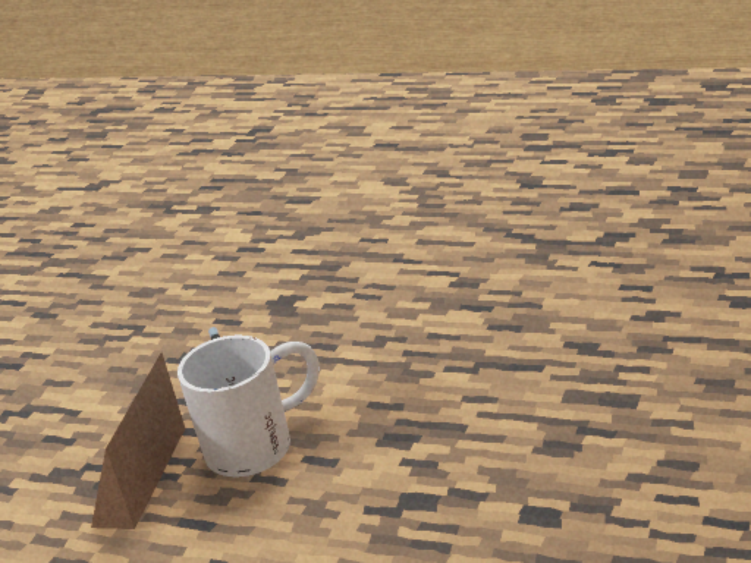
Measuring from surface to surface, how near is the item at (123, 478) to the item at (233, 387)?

1.0 inches

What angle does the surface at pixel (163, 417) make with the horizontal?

90°

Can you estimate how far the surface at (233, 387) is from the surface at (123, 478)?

4.2 inches

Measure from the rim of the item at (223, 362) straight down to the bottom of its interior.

3.3 inches

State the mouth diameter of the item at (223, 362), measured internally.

2.6 inches

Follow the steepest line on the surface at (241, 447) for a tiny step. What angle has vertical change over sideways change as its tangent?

89°

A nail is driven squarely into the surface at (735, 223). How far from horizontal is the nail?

90°

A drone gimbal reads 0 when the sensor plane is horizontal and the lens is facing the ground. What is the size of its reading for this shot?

58°

